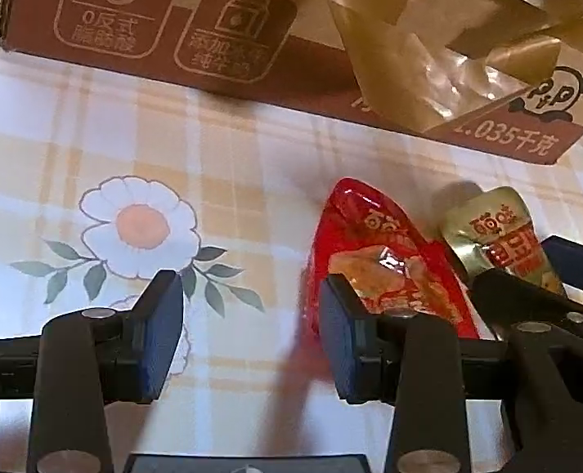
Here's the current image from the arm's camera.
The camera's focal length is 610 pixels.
In the depth comparison of pixel (513, 90) and pixel (446, 331), the closer one is pixel (446, 331).
As far as I can tell, pixel (569, 434) is 0.068m from the camera.
In this image, the depth of pixel (194, 247) is roughly 0.194m.
As far as I can tell, pixel (120, 95) is 0.213m from the camera.
Pixel (73, 139) appears at a camera distance of 0.194m.
Seen from the camera, pixel (248, 261) lies at a depth of 0.202m.
Pixel (569, 434) lies at a distance from pixel (73, 139) of about 0.175m.
